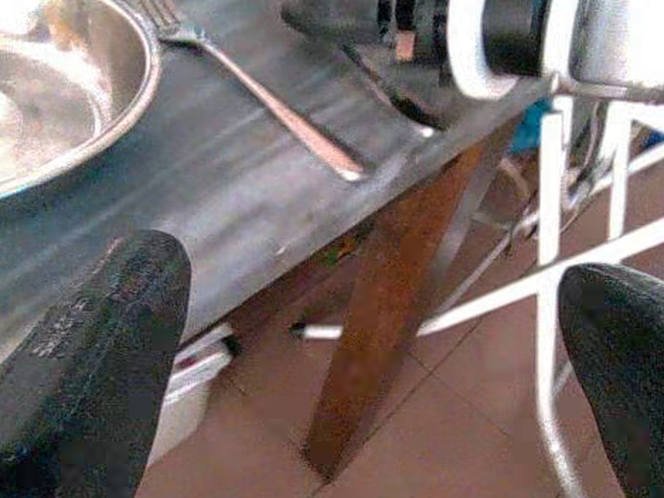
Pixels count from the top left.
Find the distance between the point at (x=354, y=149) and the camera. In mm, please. I'd say 234 millimeters.
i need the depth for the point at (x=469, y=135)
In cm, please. That's 26 centimeters.
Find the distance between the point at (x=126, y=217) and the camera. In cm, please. I'd say 19 centimeters.
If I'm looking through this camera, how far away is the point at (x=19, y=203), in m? About 0.16 meters from the camera.
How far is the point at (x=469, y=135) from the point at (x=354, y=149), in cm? Somewhere around 6 centimeters.
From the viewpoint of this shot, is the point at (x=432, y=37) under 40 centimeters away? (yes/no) yes
